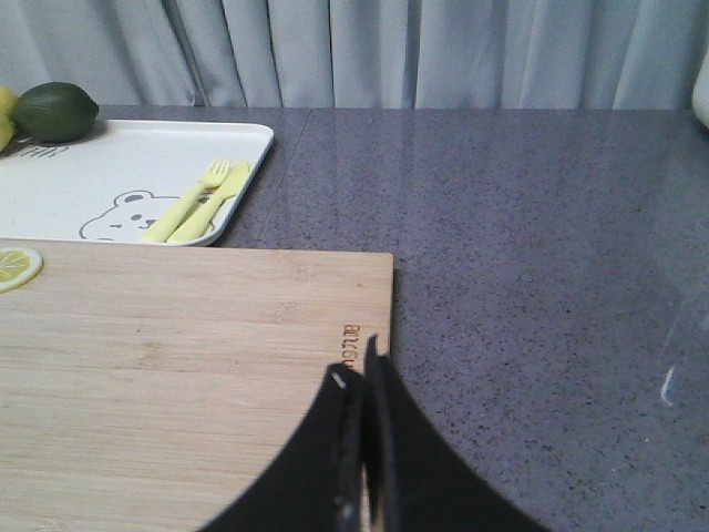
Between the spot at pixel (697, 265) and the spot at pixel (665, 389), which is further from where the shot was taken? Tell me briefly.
Farther: the spot at pixel (697, 265)

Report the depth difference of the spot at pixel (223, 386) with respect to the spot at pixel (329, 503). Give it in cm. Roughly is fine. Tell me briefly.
by 24 centimetres

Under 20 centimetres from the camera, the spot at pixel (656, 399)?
no

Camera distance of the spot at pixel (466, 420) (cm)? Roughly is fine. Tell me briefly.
Close to 30 centimetres.

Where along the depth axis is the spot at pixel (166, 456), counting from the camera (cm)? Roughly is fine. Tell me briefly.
27 centimetres.

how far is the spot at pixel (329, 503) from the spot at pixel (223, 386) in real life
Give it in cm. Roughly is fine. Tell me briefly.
They're about 25 centimetres apart.

